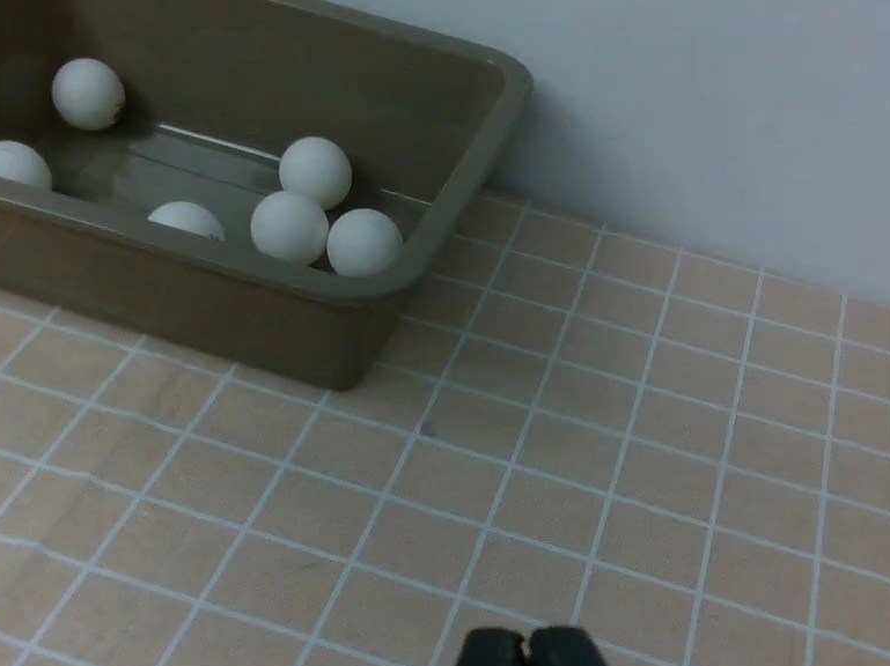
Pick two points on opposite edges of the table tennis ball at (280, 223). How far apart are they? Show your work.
True span ~ 3.9 cm
Endpoints: (253, 217), (327, 235)
Apparent span = sqrt((327 - 253)**2 + (235 - 217)**2) = 76 px
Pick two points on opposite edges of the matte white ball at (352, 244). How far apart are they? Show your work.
True span ~ 3.9 cm
Endpoints: (327, 251), (399, 233)
Apparent span = sqrt((399 - 327)**2 + (251 - 233)**2) = 74 px
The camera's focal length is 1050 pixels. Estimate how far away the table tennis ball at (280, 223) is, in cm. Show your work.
Depth = focal length * true span / apparent span = 1050 * 3.9 / 76 = 53.9 cm
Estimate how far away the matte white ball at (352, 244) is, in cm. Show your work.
Depth = focal length * true span / apparent span = 1050 * 3.9 / 74 = 55.3 cm
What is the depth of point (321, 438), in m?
0.484
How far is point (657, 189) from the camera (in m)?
0.607
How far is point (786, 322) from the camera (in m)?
0.585
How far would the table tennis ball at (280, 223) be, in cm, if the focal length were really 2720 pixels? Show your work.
Depth = focal length * true span / apparent span = 2720 * 3.9 / 76 = 139.6 cm
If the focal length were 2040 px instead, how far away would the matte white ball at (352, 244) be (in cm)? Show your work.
Depth = focal length * true span / apparent span = 2040 * 3.9 / 74 = 107.5 cm
